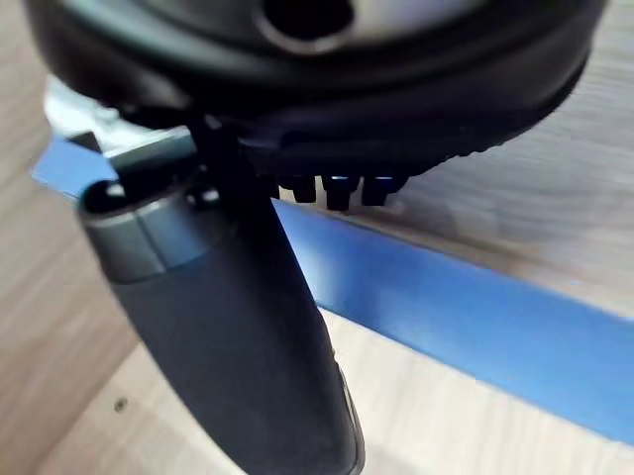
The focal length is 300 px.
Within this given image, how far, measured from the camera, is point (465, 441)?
9.04 inches

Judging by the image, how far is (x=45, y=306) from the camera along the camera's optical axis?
0.235 meters

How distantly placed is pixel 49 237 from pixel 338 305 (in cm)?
24.1

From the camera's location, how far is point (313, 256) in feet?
0.309

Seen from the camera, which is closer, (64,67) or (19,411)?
(64,67)

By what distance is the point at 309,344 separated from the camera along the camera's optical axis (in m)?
0.065

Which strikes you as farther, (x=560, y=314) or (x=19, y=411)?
(x=19, y=411)

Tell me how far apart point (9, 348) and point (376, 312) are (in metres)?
0.294

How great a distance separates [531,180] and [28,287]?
1.129ft

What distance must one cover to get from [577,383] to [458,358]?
2.8cm

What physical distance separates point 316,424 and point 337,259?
0.042 meters

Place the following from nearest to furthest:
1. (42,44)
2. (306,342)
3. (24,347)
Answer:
(42,44), (306,342), (24,347)

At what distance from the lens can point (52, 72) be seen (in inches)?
1.86

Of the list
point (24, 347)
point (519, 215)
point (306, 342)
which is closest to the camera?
point (306, 342)

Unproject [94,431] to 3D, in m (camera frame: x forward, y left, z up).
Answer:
(0.305, 0.235, -0.199)

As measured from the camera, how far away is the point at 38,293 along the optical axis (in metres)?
0.226

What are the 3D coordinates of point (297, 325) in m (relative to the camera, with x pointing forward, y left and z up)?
(0.062, 0.005, -0.018)

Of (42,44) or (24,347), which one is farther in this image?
(24,347)

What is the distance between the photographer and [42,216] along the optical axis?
0.677 ft

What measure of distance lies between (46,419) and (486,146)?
406 millimetres

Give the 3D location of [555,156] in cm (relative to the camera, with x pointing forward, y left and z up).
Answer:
(15.1, -11.7, 4.1)

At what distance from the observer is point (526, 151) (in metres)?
0.156

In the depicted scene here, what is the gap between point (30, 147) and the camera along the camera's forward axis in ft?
0.600
